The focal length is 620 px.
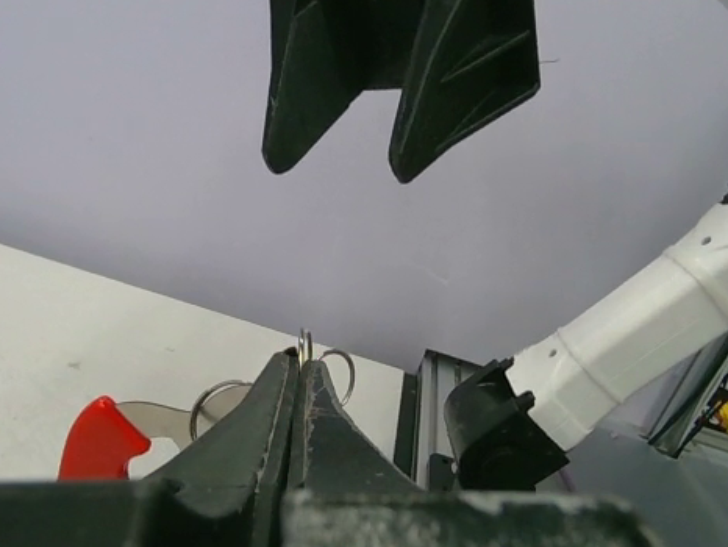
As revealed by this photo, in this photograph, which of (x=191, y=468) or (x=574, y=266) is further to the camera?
(x=574, y=266)

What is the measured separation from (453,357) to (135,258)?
42.4 cm

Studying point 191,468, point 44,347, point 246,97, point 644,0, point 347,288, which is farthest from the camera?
point 347,288

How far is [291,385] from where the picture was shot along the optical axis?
0.118m

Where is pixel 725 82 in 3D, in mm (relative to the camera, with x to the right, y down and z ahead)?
(354, -187, 632)

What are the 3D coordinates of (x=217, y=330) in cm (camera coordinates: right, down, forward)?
(-16.7, 6.5, 69.1)

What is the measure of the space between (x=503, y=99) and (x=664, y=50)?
0.473 metres

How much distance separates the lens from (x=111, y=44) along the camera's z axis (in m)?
0.686

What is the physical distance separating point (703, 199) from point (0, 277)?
30.41 inches

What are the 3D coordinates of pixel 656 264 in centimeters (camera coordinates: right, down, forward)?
(19.4, -0.5, 42.1)

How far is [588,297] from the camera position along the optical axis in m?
0.727

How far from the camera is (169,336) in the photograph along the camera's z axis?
0.653 meters

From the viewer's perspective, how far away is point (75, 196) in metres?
0.755

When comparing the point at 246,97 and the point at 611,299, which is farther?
the point at 246,97

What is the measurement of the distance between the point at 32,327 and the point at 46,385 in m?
0.098

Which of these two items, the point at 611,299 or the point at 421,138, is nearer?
the point at 421,138

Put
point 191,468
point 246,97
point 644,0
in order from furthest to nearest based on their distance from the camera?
point 246,97
point 644,0
point 191,468

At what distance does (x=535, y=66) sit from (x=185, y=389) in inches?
17.82

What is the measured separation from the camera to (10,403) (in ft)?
1.617

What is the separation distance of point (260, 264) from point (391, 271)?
16.2cm

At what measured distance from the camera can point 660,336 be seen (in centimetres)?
39.9

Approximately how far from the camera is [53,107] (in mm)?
719

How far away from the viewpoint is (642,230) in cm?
69.3
